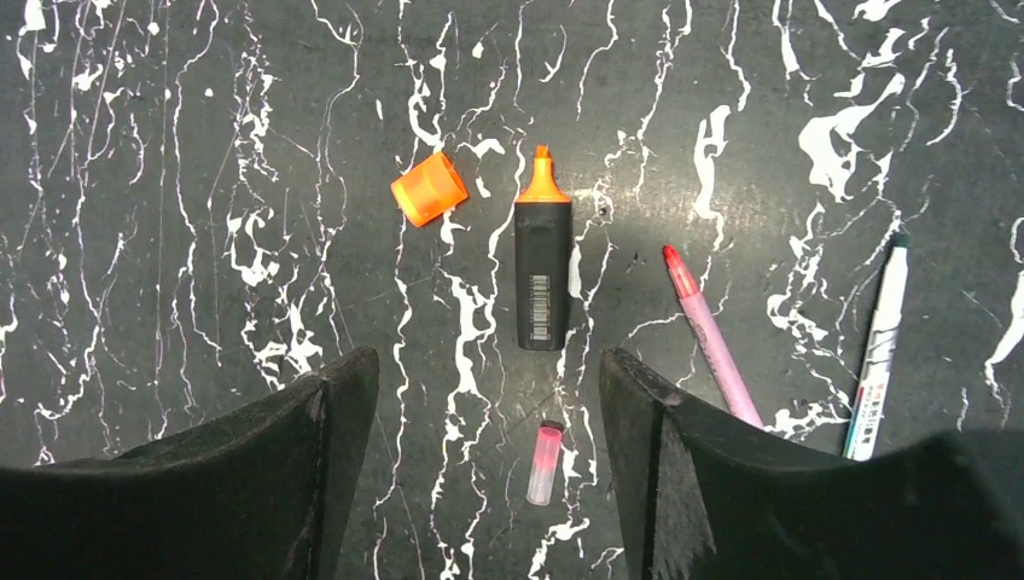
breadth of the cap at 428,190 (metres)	0.033
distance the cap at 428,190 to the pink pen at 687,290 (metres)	0.135
